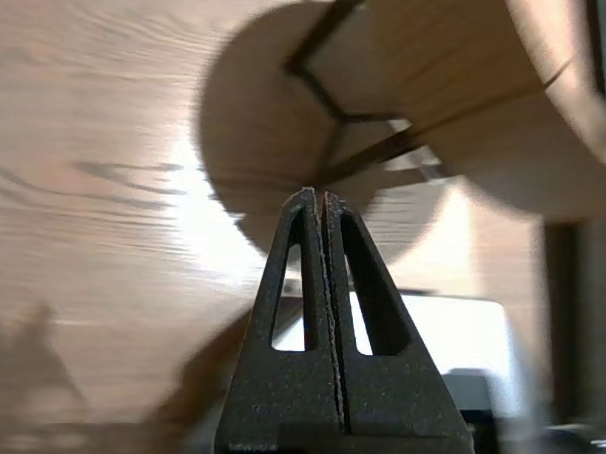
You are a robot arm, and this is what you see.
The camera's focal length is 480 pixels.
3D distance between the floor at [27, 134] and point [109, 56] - 20.8 cm
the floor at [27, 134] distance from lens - 82.1 cm
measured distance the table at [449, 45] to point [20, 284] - 76.4 cm
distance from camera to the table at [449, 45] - 35.0 cm
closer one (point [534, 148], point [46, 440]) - point [534, 148]
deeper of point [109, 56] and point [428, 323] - point [109, 56]
